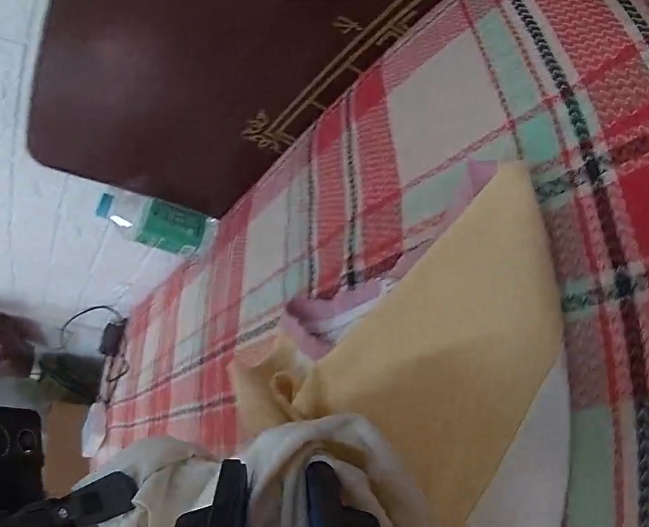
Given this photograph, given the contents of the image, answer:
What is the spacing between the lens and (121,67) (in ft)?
1.120

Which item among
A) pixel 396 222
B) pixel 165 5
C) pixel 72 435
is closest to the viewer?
pixel 396 222

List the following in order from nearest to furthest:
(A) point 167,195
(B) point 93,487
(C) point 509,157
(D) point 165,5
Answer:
(B) point 93,487 < (C) point 509,157 < (D) point 165,5 < (A) point 167,195

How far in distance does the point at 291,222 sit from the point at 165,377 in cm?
32.4

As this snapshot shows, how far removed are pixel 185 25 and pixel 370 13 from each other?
0.135m

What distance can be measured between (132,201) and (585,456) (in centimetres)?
52.2

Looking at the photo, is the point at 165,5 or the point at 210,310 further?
the point at 210,310

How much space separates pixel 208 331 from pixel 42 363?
1119 mm

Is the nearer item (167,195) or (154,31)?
(154,31)

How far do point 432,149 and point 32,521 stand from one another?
26.7cm

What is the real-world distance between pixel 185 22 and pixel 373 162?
0.592 ft

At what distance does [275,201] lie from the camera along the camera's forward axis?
397 mm

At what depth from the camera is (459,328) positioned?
17.9 cm

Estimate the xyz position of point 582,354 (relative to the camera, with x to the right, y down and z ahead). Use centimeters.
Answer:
(9.3, 2.8, 14.5)

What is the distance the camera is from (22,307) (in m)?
0.892

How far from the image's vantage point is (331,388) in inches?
9.07

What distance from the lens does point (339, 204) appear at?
30.6 centimetres

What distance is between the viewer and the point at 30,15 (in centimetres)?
29.3

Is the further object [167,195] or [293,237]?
[167,195]

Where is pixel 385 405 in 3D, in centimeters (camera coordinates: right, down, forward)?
(2.8, 6.2, 19.7)

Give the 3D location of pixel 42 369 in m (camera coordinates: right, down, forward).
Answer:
(-0.892, 0.306, 1.237)

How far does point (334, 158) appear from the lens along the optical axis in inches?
12.86

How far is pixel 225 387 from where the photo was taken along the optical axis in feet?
1.277
